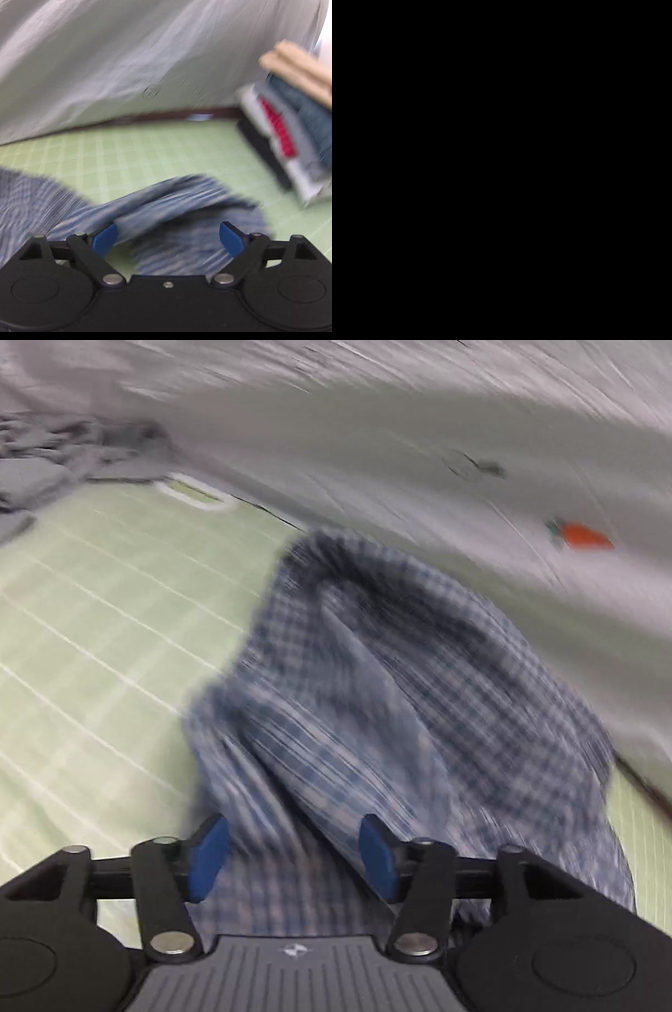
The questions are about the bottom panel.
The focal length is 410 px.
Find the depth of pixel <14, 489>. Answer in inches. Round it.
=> 11
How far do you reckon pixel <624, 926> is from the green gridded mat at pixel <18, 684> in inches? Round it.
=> 12
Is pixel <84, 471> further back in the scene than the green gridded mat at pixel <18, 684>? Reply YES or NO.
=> YES
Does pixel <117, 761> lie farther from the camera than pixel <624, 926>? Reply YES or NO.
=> YES
